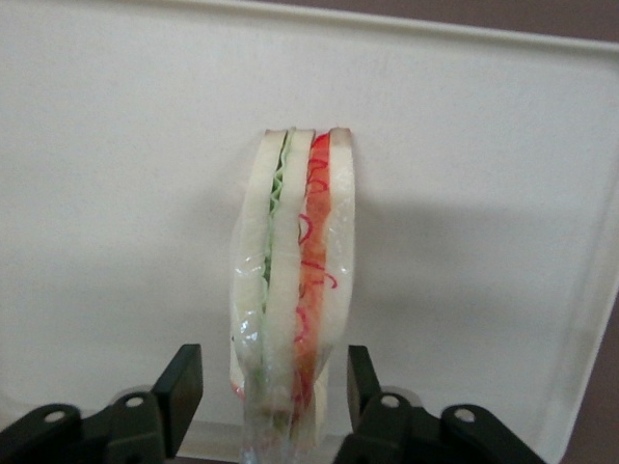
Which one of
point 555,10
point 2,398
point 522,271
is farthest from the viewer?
point 2,398

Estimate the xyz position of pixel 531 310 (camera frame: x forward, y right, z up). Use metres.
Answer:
(0.238, 0.131, -0.047)

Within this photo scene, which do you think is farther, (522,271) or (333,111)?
(522,271)

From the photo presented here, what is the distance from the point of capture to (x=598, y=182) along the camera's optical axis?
0.717 feet

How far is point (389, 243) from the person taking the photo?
0.228 metres

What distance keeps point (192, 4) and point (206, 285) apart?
15.0 cm

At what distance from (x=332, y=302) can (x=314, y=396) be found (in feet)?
0.126

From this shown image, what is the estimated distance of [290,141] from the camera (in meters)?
0.196

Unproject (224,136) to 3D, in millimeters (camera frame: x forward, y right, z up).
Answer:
(214, -45, 51)

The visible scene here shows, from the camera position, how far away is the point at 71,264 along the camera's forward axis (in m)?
0.233

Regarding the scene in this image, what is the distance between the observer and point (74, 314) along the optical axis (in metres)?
0.241

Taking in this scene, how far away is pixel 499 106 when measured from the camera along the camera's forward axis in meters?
0.210

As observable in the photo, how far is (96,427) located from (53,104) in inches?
6.95

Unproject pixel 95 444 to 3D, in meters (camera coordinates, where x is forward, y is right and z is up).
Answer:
(0.101, -0.055, -0.054)

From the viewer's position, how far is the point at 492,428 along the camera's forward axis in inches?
3.95

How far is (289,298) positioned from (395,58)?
13.6 cm

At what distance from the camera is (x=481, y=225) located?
225 millimetres

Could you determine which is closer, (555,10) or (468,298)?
(555,10)

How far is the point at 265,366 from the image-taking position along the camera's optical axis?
0.478ft

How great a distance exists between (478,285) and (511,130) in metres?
0.088

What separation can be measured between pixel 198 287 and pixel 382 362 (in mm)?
121

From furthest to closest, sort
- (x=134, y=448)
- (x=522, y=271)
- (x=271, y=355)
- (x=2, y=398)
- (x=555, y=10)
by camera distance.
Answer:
(x=2, y=398) > (x=522, y=271) > (x=555, y=10) > (x=271, y=355) > (x=134, y=448)

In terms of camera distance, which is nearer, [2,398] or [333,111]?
[333,111]
